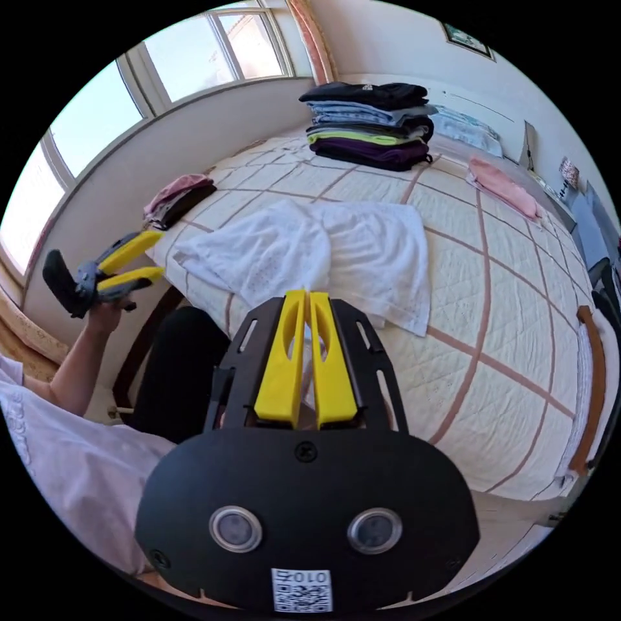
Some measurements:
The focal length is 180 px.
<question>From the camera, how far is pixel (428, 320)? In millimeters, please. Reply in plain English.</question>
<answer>Looking through the camera, pixel (428, 320) is about 190 millimetres away.</answer>
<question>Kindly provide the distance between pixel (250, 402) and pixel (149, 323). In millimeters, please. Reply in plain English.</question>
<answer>The distance from pixel (250, 402) to pixel (149, 323) is 1416 millimetres.</answer>
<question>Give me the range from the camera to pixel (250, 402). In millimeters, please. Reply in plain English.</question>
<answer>The estimated depth of pixel (250, 402) from the camera is 62 millimetres.</answer>
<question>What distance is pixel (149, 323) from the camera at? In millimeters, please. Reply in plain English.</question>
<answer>The picture puts pixel (149, 323) at a depth of 968 millimetres.</answer>
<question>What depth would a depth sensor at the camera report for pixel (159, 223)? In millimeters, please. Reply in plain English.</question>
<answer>The range from the camera to pixel (159, 223) is 450 millimetres.</answer>
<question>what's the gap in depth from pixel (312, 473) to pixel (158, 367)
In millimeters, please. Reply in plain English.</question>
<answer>The depth of pixel (158, 367) exceeds that of pixel (312, 473) by 234 millimetres.</answer>
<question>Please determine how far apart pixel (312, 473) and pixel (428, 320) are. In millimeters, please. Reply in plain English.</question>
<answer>distance from pixel (312, 473) to pixel (428, 320) is roughly 211 millimetres</answer>
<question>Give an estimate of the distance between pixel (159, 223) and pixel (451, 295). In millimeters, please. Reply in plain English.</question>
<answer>A string stretched from pixel (159, 223) to pixel (451, 295) would measure 808 millimetres.</answer>
